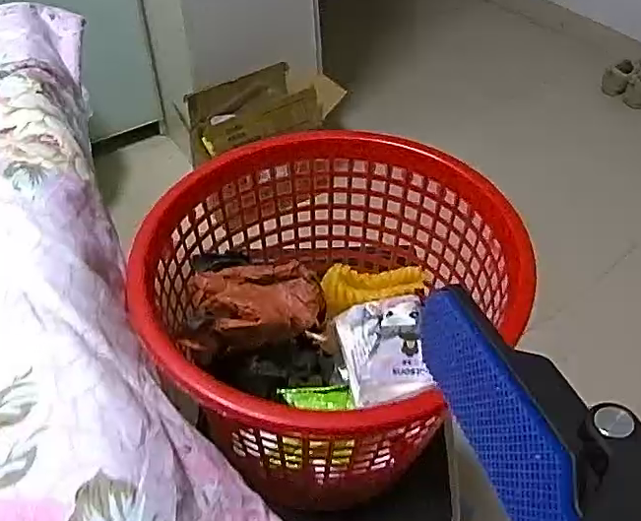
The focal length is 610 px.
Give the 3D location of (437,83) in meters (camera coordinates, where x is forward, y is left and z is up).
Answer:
(1.718, -0.358, 0.502)

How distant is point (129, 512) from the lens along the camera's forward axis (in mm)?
195

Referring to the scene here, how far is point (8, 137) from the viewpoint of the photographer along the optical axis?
356mm

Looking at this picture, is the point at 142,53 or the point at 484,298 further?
the point at 142,53

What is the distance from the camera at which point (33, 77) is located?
0.427 metres

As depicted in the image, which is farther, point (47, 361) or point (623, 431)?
point (47, 361)

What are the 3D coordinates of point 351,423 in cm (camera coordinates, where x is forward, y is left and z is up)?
(23.5, -1.4, -6.4)

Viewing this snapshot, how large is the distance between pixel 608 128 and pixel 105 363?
5.239 feet

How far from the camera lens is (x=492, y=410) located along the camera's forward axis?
3.66 inches

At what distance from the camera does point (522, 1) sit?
6.673ft

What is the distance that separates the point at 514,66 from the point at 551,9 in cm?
39.3

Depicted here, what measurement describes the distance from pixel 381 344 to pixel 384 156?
0.118 metres

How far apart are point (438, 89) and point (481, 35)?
417 millimetres

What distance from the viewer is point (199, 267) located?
1.140 feet

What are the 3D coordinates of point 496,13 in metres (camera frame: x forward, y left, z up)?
(2.086, -0.700, 0.877)

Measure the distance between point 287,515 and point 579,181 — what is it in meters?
1.223

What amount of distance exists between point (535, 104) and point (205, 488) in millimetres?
1612

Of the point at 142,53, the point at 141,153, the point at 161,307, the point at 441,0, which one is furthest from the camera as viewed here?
the point at 441,0

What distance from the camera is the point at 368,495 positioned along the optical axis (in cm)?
38.4

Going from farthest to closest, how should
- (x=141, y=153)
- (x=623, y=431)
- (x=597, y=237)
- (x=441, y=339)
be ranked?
1. (x=141, y=153)
2. (x=597, y=237)
3. (x=441, y=339)
4. (x=623, y=431)

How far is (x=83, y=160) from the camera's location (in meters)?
0.382

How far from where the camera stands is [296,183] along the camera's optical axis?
0.385m
